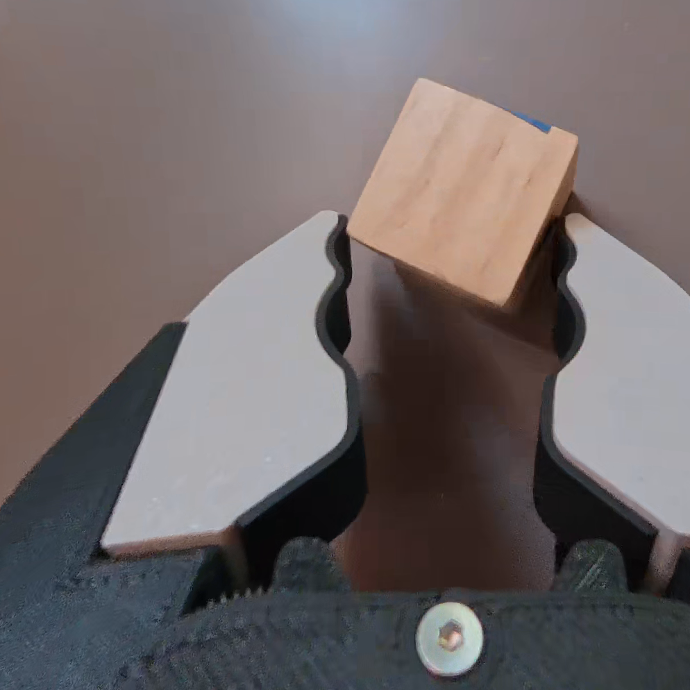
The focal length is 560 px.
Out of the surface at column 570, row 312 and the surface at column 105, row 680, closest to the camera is the surface at column 105, row 680.
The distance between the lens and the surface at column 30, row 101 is 201 mm.
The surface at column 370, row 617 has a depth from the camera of 56 mm.
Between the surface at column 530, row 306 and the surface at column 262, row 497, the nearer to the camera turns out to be the surface at column 262, row 497.
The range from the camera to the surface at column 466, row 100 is 111 mm.
